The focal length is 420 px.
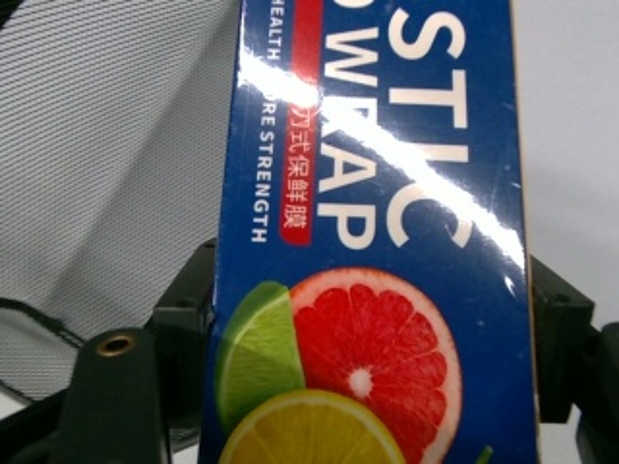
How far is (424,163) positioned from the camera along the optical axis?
3.16 inches

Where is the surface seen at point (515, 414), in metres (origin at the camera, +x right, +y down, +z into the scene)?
(0.036, 0.032, 0.071)

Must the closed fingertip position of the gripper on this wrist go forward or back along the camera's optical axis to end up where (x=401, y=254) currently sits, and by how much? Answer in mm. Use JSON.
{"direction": "back", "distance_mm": 35}

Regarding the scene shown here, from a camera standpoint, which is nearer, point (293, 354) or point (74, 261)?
point (293, 354)

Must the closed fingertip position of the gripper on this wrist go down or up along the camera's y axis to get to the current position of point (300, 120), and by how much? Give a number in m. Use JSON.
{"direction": "up", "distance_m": 0.029}

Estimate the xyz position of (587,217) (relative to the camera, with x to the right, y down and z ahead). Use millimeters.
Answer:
(159, -8, 236)

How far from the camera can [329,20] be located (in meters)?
0.087

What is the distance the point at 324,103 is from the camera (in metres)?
0.084

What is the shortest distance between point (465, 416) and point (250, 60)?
0.079 m

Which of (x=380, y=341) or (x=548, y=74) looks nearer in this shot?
(x=380, y=341)

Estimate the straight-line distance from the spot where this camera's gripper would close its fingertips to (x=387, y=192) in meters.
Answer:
0.036

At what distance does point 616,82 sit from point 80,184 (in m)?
0.383

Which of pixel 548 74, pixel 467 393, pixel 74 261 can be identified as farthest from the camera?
pixel 74 261

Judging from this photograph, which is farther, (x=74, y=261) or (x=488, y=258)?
(x=74, y=261)

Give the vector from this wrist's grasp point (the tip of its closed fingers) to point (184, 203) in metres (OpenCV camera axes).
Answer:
(-0.100, -0.027, 0.191)

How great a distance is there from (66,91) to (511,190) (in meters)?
0.398

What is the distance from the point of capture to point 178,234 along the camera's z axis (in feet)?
0.972

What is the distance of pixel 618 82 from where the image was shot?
255 mm

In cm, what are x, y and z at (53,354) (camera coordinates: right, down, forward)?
(-17.6, 8.5, 29.1)

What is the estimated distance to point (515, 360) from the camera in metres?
0.073

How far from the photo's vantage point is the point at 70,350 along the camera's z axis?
11.36 inches

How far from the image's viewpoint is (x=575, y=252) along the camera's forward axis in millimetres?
232

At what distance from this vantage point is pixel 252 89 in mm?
85

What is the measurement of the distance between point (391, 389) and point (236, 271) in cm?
3.5

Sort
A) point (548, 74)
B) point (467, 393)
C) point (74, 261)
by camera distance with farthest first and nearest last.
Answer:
point (74, 261) → point (548, 74) → point (467, 393)

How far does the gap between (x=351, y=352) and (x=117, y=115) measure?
33.9 cm

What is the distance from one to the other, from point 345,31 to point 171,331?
6.8 centimetres
